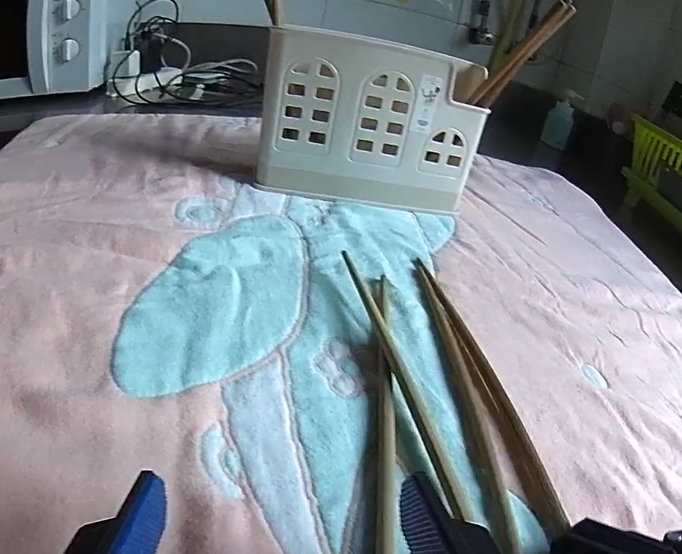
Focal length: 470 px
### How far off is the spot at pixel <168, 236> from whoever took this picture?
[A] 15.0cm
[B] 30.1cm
B

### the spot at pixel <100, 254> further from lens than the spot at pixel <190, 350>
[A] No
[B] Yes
B

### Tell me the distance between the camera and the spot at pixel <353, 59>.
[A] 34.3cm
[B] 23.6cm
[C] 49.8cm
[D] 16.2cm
A

